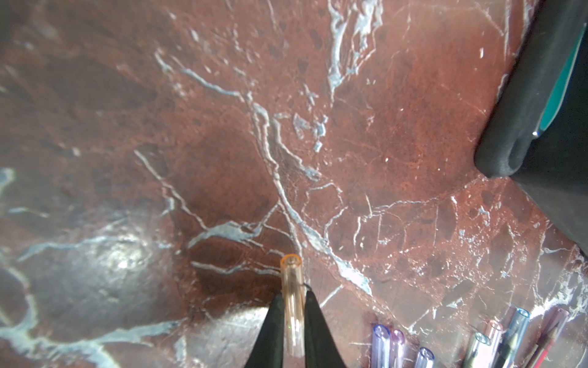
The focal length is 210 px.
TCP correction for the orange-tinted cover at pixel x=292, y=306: 0.1cm to the left and 0.4cm down
